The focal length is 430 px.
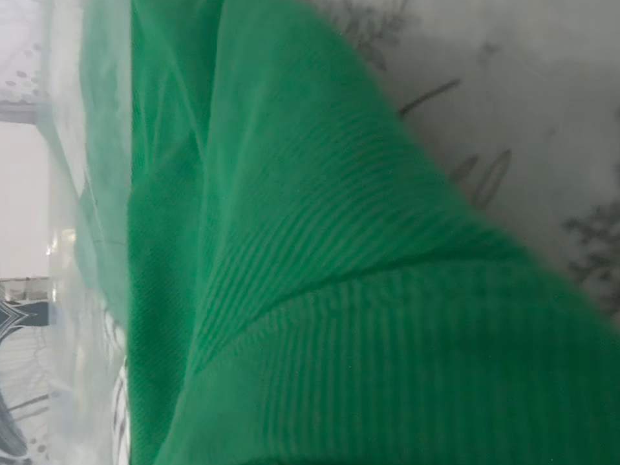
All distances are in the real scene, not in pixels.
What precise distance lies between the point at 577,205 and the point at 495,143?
1.6 centimetres

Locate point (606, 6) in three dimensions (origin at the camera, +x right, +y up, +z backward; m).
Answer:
(0.037, 0.027, -0.071)

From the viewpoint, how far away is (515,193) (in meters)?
0.079

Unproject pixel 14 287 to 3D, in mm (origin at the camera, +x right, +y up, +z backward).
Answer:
(-345, -58, -444)

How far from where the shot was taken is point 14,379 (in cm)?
56.1

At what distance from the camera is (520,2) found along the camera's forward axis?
3.13 inches

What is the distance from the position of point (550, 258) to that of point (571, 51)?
0.089ft

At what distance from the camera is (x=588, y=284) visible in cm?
7.1

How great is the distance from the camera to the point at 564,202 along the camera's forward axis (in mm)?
74

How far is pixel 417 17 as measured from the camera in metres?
0.094

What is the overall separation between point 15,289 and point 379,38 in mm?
514

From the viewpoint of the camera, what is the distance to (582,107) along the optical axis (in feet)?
0.238

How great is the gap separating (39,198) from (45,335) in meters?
0.280

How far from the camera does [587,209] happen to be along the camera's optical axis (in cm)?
7.2

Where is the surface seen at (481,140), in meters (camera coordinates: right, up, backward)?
(0.027, 0.014, -0.084)

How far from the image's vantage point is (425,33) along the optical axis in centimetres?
9.3
